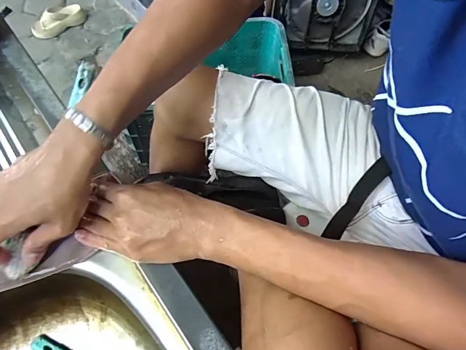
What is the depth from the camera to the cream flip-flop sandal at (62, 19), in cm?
159.8
